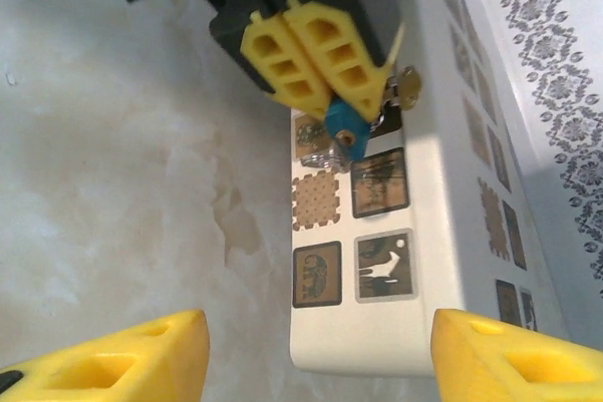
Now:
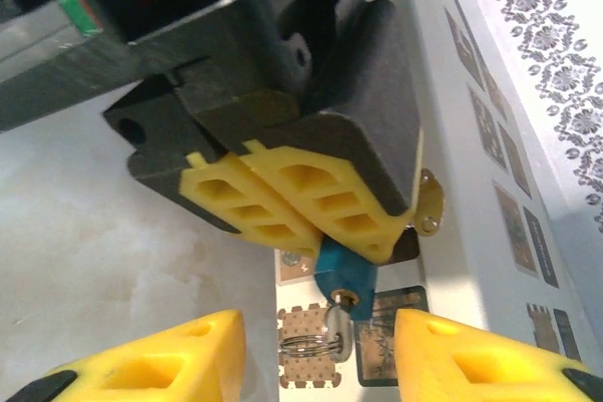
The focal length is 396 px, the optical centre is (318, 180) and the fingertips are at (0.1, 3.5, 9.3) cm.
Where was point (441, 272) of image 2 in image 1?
[415, 133]
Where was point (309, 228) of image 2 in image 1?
[322, 84]
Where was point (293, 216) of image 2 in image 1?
[312, 71]
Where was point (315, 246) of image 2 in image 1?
[325, 105]
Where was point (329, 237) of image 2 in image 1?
[335, 93]
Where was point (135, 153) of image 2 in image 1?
[216, 16]
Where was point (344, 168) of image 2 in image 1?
[346, 20]
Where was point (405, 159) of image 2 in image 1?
[386, 22]
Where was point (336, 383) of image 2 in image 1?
[336, 220]
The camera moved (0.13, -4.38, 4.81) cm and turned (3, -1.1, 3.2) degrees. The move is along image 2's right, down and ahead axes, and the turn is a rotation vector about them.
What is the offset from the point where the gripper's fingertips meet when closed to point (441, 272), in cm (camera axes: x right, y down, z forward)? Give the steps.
Same point in image 1: (415, 133)
Lens distortion: small
With the camera's turn undone = (415, 133) rotated by (-3, 1.1, -3.2) degrees = (420, 148)
Shift in y = 148 - 272 = -124 px
Pixels from centre = 148 - 180 = -32 px
Depth = (focal length · move down - pixels from centre · move ahead) / shift = (396 · (-4.38) - (-32) · 4.81) / (-124) = (-1734.48 - (-153.92)) / (-124) = -1580.56 / (-124) = 12.7 cm
Right of the camera = (x - centre x) · depth / focal length = (441 - 318) · 12.7 / 396 = 3.9 cm
Down from the camera = (y - centre y) · depth / focal length = (272 - 180) · 12.7 / 396 = 3.0 cm
From the fingertips = (right, down, depth) - fingertips = (3.9, 3.0, 12.7) - (0.1, 3.5, 9.3) = (3.8, -0.5, 3.4) cm
Between the fingers? no
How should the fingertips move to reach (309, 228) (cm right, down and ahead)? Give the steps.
Same point in image 1: (322, 84)
Lens distortion: small
With the camera's turn undone = (322, 84) rotated by (-3, 1.1, -3.2) degrees = (325, 105)
Shift in y = 105 - 228 = -123 px
Pixels from centre = 105 - 180 = -75 px
Depth = (focal length · move down - pixels from centre · move ahead) / shift = (396 · (-4.38) - (-75) · 4.81) / (-123) = (-1734.48 - (-360.75)) / (-123) = -1373.73 / (-123) = 11.2 cm
Right of the camera = (x - centre x) · depth / focal length = (309 - 318) · 11.2 / 396 = -0.3 cm
Down from the camera = (y - centre y) · depth / focal length = (228 - 180) · 11.2 / 396 = 1.4 cm
From the fingertips = (right, down, depth) - fingertips = (-0.3, 1.4, 11.2) - (0.1, 3.5, 9.3) = (-0.4, -2.1, 1.9) cm
Between the fingers? no
